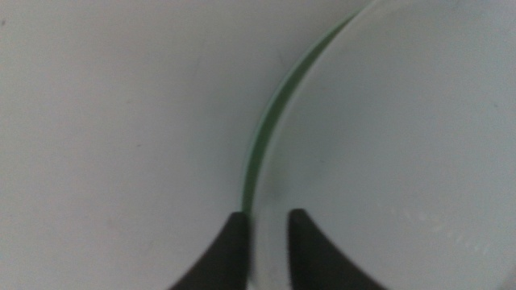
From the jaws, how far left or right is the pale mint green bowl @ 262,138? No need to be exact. 2 millimeters to the left
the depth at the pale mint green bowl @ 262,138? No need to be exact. 161 millimeters
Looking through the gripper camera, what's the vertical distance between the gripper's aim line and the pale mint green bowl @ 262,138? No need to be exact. 17 millimeters up
